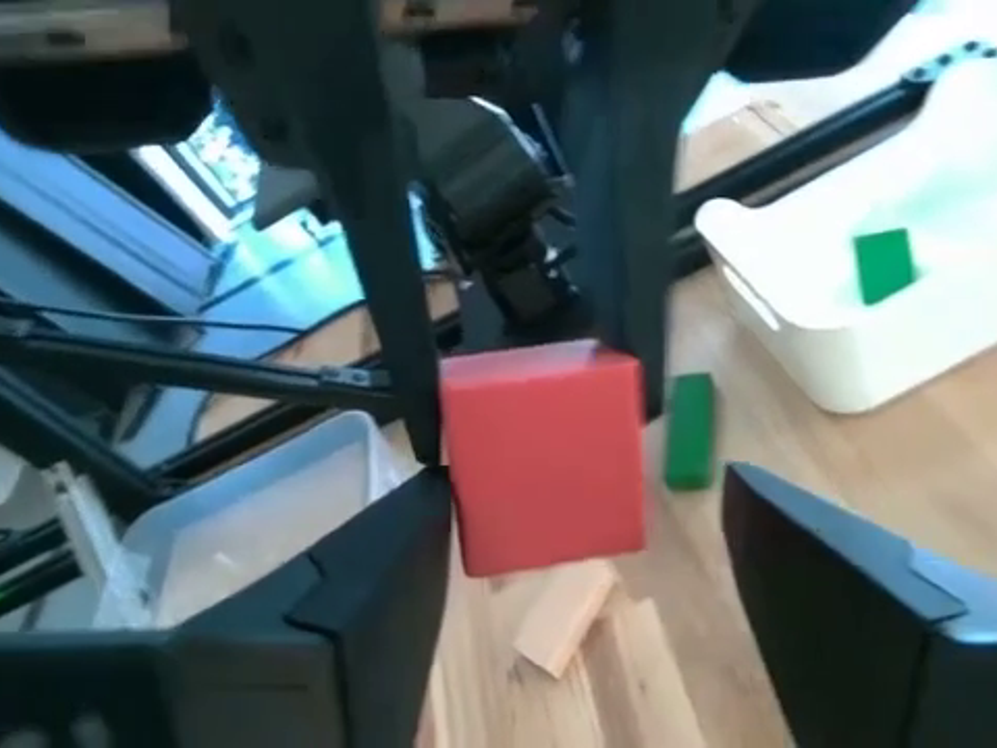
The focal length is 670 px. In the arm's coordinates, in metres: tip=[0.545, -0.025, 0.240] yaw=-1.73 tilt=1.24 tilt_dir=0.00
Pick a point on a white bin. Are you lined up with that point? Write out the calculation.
White bin: at (933, 248)
Going straight down, the gripper lands at: (596, 489)
Gap right in the image: about 0.161 m
Gap up in the image: about 0.294 m
Image right, in the arm's axes = (cos(yaw), sin(yaw)) = (cos(-1.73), sin(-1.73)) = (-0.159, -0.987)
Image up, in the arm's axes = (-sin(yaw), cos(yaw)) = (0.987, -0.159)
Move = gap right * image right + gap up * image up = 0.161 * (-0.159, -0.987) + 0.294 * (0.987, -0.159) = (0.265, -0.206) m
Goal = tip + move = (0.545, -0.025) + (0.265, -0.206) = (0.810, -0.231) m
Length of the move = sqrt(0.265^2 + (-0.206)^2) = 0.336 m
Lined up (within 0.02 m)? 0.336 >= 0.02, so no
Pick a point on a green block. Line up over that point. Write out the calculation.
Green block: at (883, 264)
Going straight down, the gripper lands at: (596, 489)
Gap right in the image: about 0.125 m
Gap up in the image: about 0.270 m
Image right, in the arm's axes = (cos(yaw), sin(yaw)) = (cos(-1.73), sin(-1.73)) = (-0.159, -0.987)
Image up, in the arm's axes = (-sin(yaw), cos(yaw)) = (0.987, -0.159)
Move = gap right * image right + gap up * image up = 0.125 * (-0.159, -0.987) + 0.270 * (0.987, -0.159) = (0.247, -0.166) m
Goal = tip + move = (0.545, -0.025) + (0.247, -0.166) = (0.792, -0.191) m
Length of the move = sqrt(0.247^2 + (-0.166)^2) = 0.298 m
Lined up before moving (within 0.02 m)? 0.298 >= 0.02, so no
